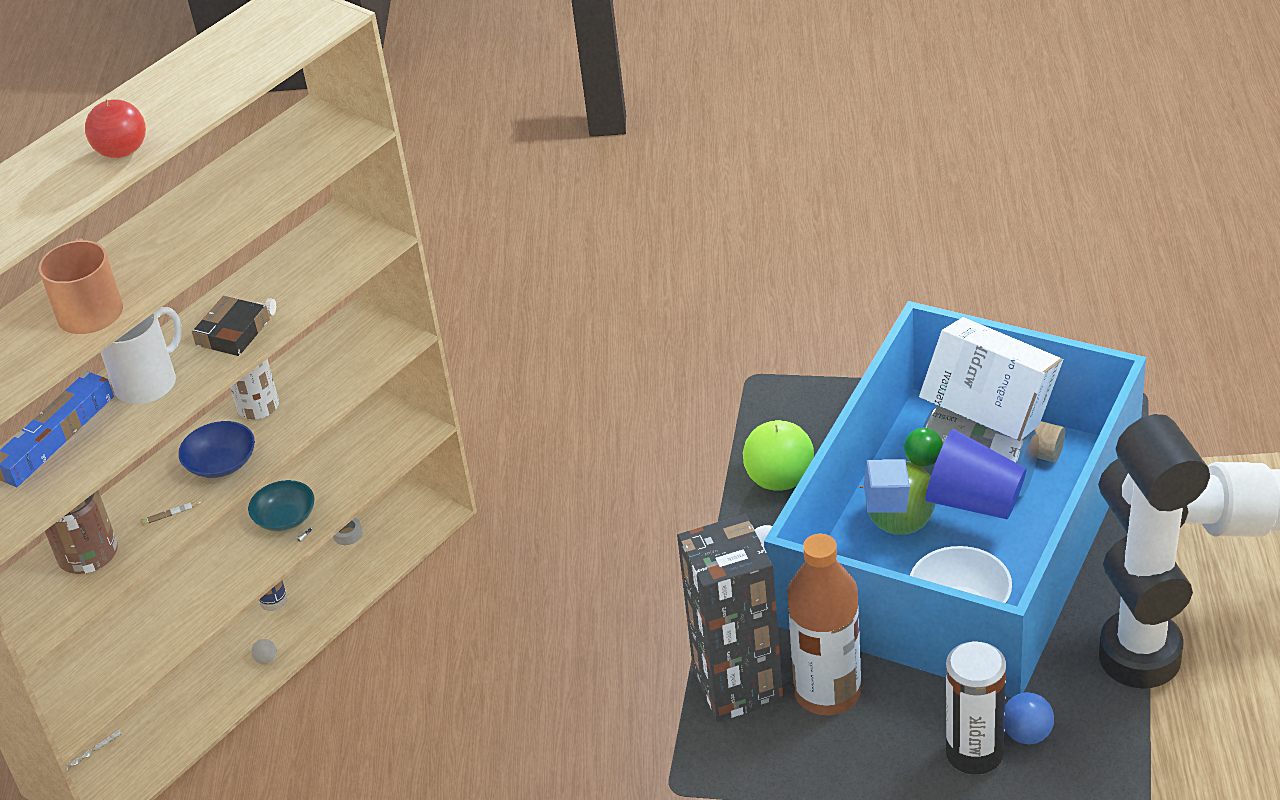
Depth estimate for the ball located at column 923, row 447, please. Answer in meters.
about 2.20 m
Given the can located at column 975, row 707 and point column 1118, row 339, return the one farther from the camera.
point column 1118, row 339
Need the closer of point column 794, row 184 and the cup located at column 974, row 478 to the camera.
the cup located at column 974, row 478
